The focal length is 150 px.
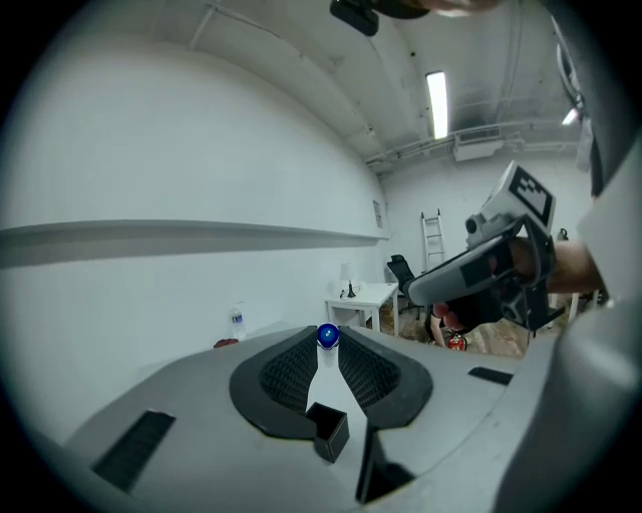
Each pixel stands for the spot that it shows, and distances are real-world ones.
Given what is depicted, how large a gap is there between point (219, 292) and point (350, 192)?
70.27 inches

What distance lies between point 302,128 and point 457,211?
301.7 centimetres

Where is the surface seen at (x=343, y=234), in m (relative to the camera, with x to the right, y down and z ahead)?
(0.262, -0.241, 1.728)

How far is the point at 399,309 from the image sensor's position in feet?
8.309

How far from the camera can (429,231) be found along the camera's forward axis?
8.576 ft

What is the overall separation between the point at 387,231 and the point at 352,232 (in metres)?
1.631

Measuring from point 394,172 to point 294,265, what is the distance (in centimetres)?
319.4

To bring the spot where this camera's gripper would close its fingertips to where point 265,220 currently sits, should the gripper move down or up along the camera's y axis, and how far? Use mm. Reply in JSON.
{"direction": "up", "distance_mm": 267}

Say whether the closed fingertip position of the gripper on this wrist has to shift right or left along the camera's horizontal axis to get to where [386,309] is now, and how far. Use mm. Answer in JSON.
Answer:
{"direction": "right", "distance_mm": 1006}

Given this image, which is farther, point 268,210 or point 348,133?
point 348,133

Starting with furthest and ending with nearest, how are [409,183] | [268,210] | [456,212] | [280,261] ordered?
[409,183] > [456,212] > [280,261] > [268,210]

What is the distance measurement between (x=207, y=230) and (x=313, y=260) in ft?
2.941

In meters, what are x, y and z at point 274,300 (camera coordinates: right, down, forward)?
(-0.336, 0.322, 1.043)

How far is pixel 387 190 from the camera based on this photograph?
3092mm

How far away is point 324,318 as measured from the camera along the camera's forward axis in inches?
56.59

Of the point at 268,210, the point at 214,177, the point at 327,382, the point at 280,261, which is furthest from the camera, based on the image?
the point at 280,261

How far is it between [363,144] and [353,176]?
2.290 feet

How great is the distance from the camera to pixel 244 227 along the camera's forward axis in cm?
86.2

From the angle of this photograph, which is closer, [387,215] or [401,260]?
[401,260]

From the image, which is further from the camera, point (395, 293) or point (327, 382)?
point (395, 293)

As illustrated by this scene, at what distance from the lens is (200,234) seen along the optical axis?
699mm

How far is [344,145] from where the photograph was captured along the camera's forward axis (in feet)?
6.362

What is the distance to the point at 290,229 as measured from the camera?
1.122 metres

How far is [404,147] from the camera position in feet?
6.538

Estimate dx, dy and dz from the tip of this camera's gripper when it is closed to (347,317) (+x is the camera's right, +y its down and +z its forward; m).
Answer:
(0.318, 0.701, 1.650)

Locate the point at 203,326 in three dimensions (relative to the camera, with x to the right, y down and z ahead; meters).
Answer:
(-0.643, 0.387, 0.660)

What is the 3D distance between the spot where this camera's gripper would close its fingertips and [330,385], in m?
0.514
